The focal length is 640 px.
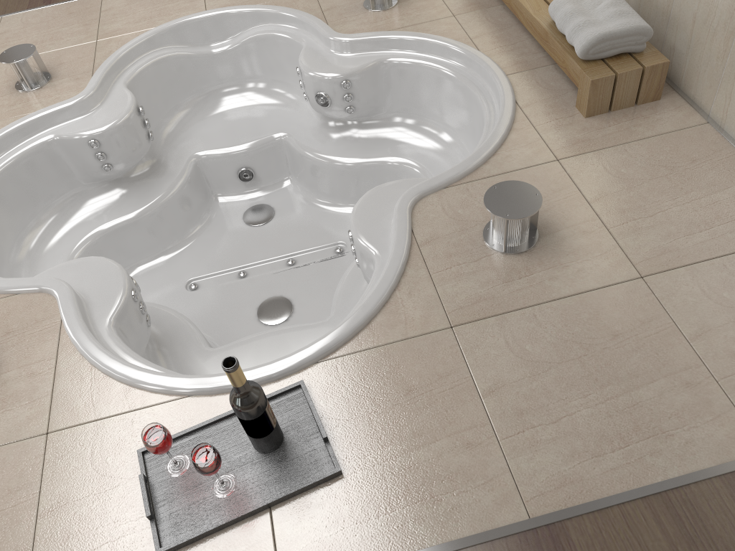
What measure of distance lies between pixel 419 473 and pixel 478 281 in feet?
1.78

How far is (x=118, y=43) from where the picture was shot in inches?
110

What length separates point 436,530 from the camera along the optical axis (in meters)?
1.25

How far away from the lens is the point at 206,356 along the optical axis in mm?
2095

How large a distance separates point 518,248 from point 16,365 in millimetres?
1355

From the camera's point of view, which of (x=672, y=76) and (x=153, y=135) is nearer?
(x=672, y=76)

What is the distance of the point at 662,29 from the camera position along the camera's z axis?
6.90ft

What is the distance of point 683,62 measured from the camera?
2.04 m

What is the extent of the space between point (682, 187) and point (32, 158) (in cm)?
228

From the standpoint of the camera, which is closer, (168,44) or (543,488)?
(543,488)

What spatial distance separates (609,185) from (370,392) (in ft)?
3.09

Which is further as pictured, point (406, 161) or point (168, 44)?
point (168, 44)

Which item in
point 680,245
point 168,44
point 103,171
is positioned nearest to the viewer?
point 680,245

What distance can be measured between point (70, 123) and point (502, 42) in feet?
5.58

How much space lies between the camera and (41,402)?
1569 mm

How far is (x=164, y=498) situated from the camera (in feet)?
4.44

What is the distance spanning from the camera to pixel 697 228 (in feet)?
5.53

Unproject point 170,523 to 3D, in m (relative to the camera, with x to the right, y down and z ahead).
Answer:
(-0.41, 0.51, 1.31)

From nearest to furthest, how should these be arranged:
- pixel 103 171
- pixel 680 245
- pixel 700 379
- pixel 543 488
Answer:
pixel 543 488
pixel 700 379
pixel 680 245
pixel 103 171

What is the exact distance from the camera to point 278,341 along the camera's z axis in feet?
6.89

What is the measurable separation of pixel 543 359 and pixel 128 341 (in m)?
1.17

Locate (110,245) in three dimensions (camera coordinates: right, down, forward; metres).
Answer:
(-1.07, -0.12, 2.64)

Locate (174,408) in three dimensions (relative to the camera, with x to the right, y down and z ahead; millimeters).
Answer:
(-459, 316, 1510)
